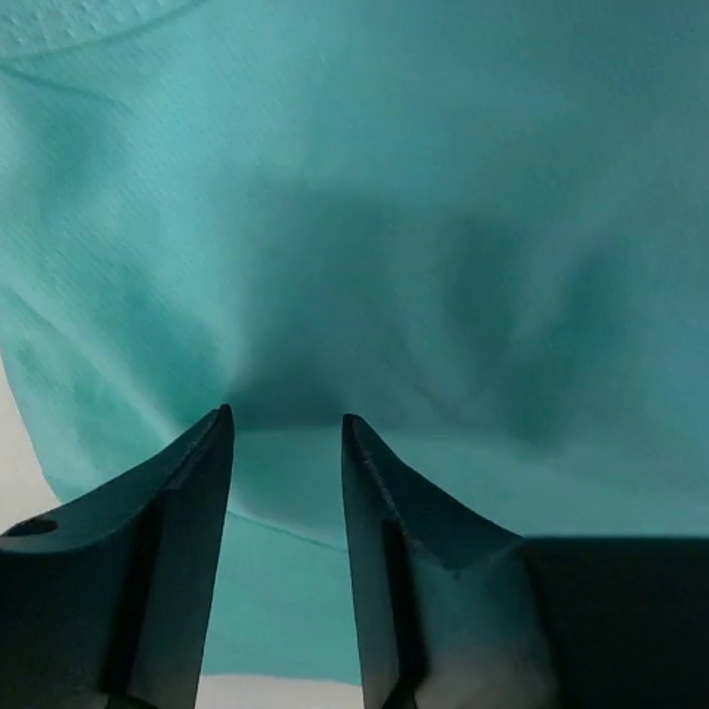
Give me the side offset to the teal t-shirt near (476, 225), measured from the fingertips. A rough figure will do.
right 4 cm
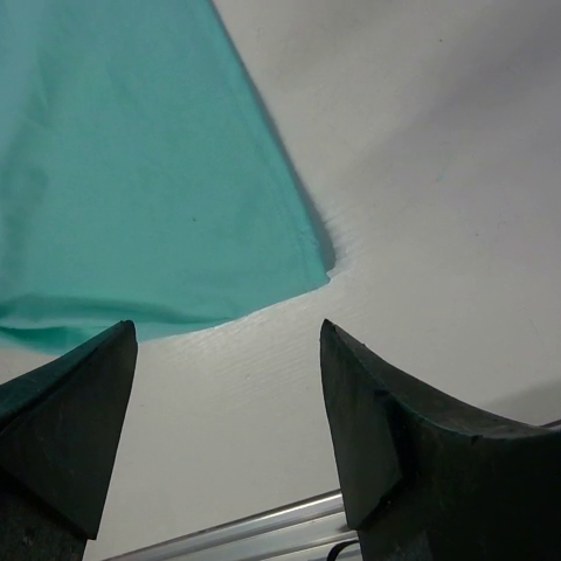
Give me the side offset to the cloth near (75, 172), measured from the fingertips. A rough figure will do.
left 10 cm
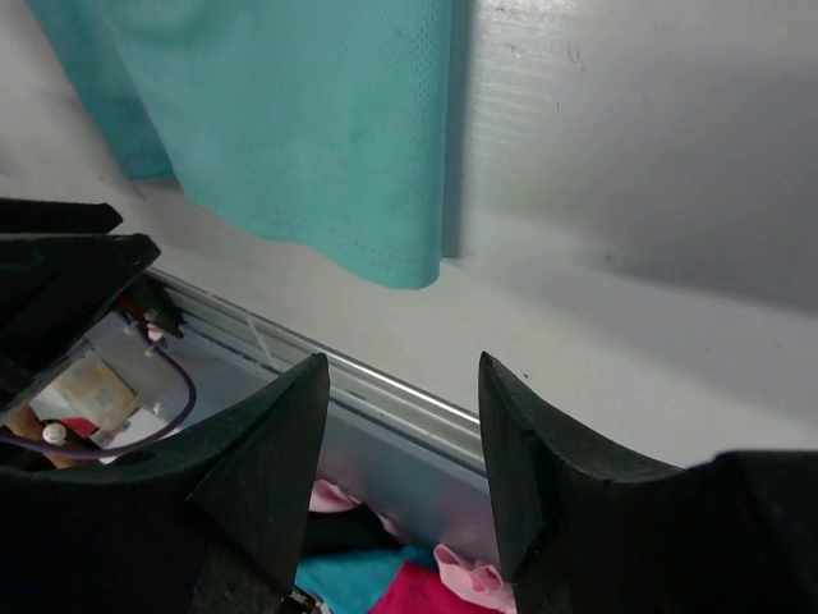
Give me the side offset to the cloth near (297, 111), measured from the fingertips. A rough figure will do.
left 3 cm
